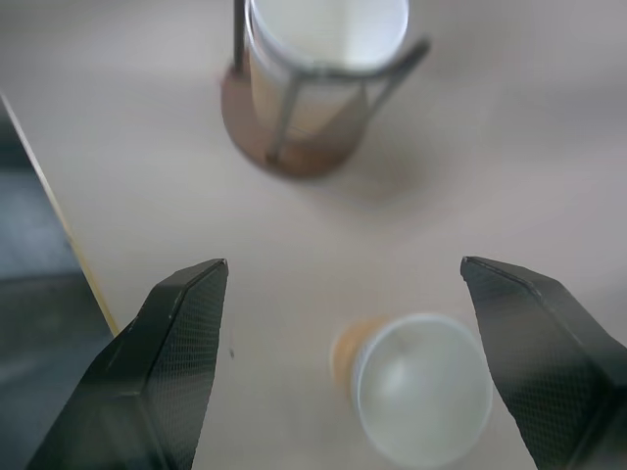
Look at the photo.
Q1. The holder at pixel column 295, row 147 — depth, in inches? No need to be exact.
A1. 11 inches.

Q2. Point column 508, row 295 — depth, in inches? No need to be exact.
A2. 3 inches.

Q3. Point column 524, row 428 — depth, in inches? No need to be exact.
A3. 3 inches.

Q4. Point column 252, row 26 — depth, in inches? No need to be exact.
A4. 6 inches.

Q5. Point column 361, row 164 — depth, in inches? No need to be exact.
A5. 11 inches.

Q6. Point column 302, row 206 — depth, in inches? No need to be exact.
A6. 11 inches.

